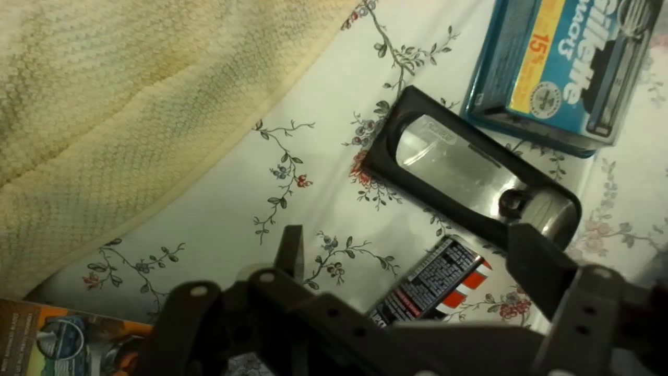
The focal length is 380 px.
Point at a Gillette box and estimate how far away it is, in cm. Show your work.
Location: (558, 78)
Endpoints: (486, 35), (635, 84)
Span in pixels = √((635 − 486)² + (84 − 35)²) = 157 px
Actual span ≈ 9.3 cm
Depth = focal length × actual span ÷ span in pixels = 380 × 9.3 ÷ 157 = 22.5 cm
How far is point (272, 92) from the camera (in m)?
0.22
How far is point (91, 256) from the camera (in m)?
0.22
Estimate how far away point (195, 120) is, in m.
0.20
